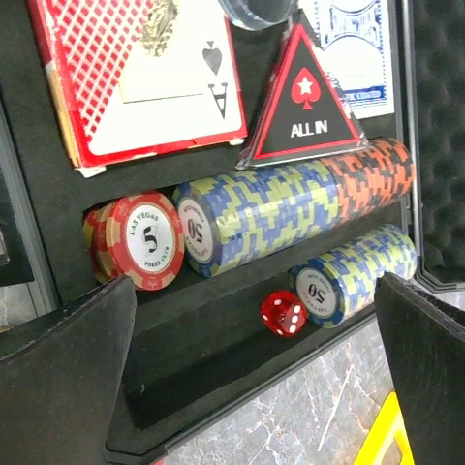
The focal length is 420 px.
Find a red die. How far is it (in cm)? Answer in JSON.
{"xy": [283, 312], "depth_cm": 21.4}
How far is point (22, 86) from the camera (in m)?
0.123
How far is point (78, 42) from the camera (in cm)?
12.4
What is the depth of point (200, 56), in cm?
14.9
